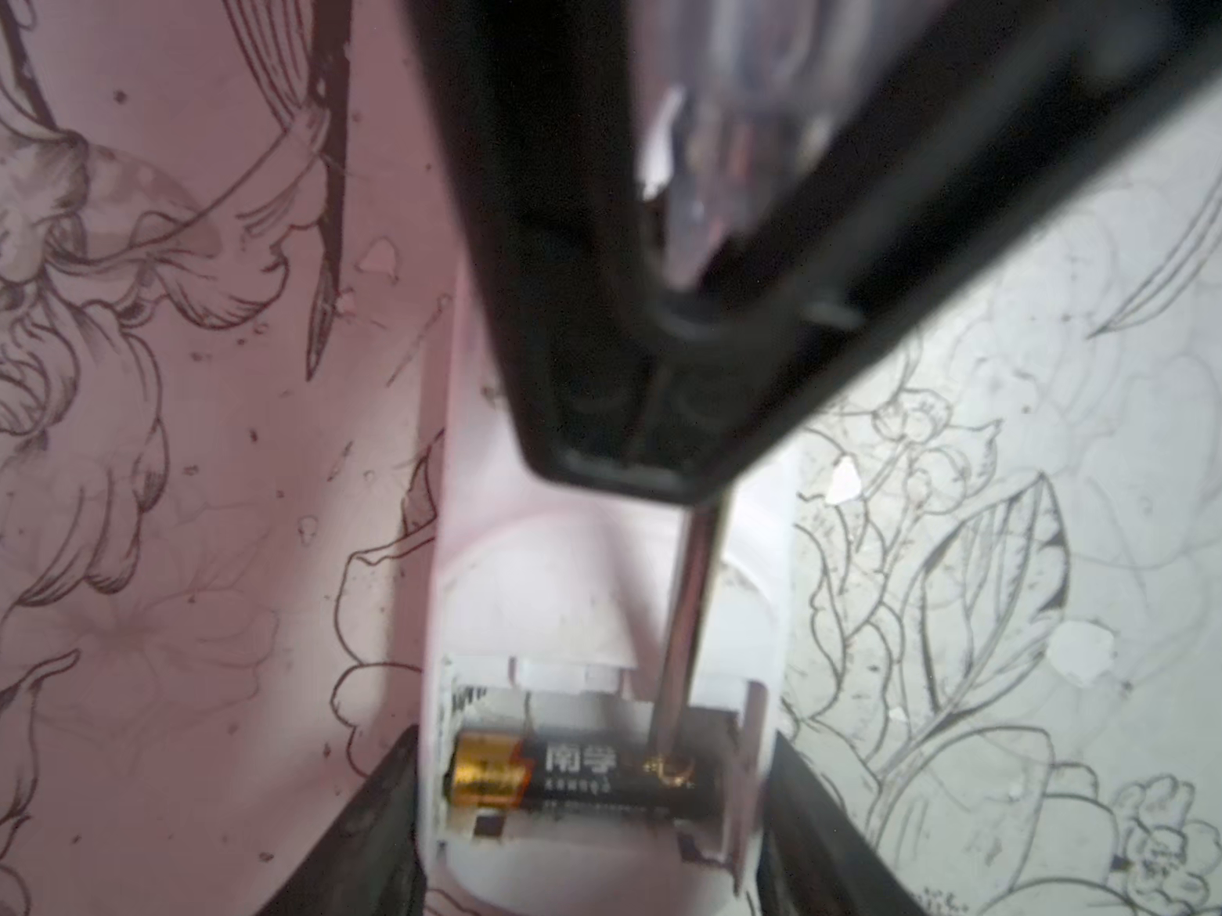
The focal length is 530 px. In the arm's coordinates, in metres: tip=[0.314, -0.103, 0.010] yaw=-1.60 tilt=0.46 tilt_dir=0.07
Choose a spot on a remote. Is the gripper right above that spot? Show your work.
Remote: pixel (600, 593)
Going straight down, the gripper lands at: (585, 764)
Error right in the picture ≈ 0.003 m
Error up in the picture ≈ 0.032 m
Picture right, in the arm's axes = (cos(yaw), sin(yaw)) = (cos(-1.60), sin(-1.60)) = (-0.029, -1.000)
Picture up, in the arm's axes = (-sin(yaw), cos(yaw)) = (1.000, -0.029)
Move = error right × picture right + error up × picture up = 0.003 × (-0.029, -1.000) + 0.032 × (1.000, -0.029) = (0.032, -0.004) m
Goal = tip + move = (0.314, -0.103) + (0.032, -0.004) = (0.346, -0.107) m
Length of the move = √(0.032² + (-0.004)²) = 0.032 m
Lined up (within 0.02 m)? 0.032 ≥ 0.02, so no
